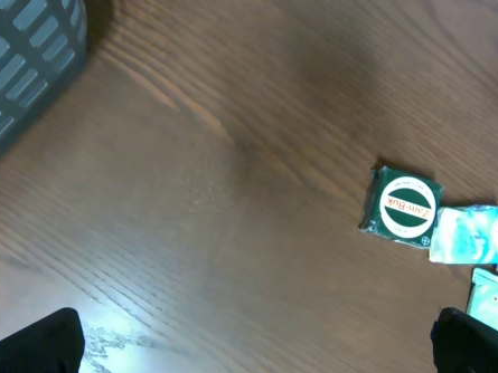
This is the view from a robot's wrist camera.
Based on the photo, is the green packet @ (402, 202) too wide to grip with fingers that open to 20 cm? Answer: No
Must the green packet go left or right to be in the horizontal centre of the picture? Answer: left
